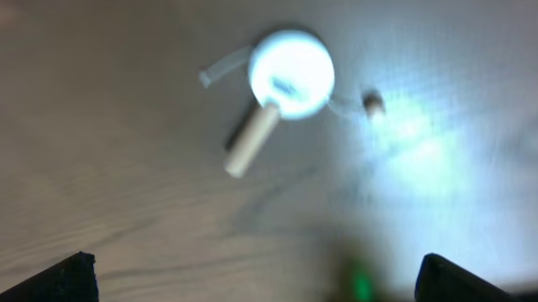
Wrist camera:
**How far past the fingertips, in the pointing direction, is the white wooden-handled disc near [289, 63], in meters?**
0.134 m.

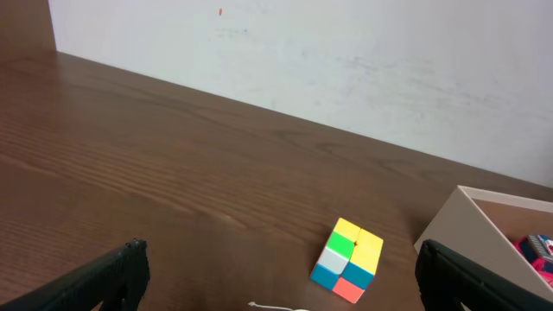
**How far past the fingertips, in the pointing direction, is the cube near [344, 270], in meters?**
0.116 m.

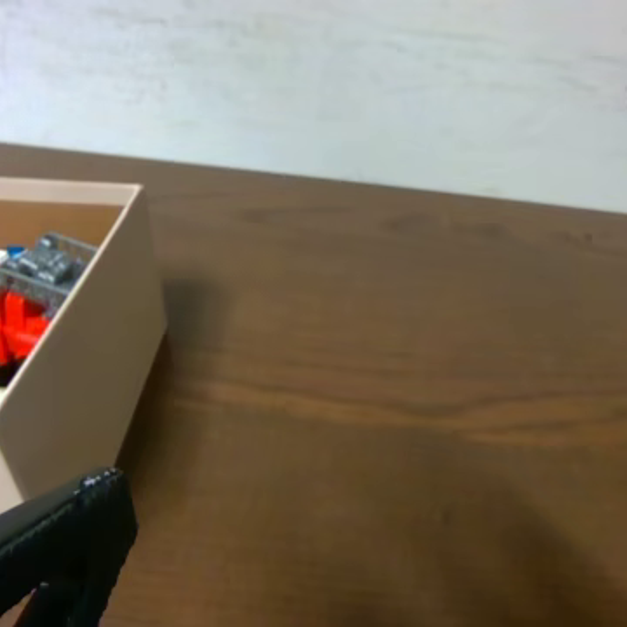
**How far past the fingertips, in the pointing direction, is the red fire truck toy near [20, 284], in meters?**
0.185 m.

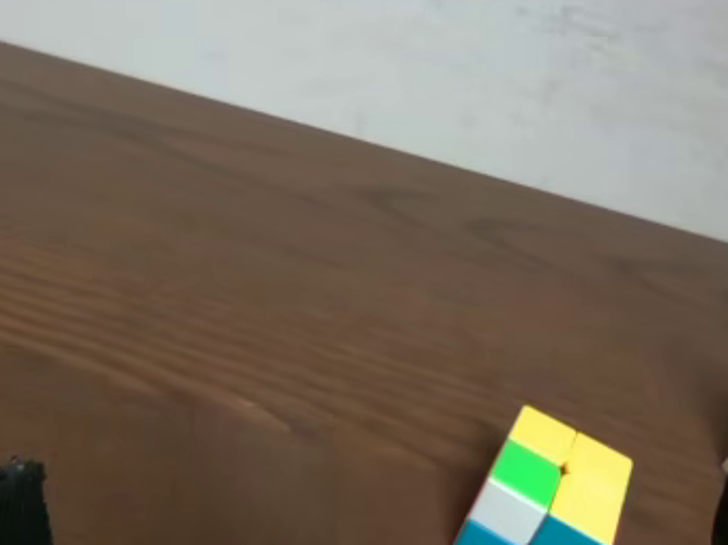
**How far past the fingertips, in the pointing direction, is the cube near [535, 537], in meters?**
0.116 m.

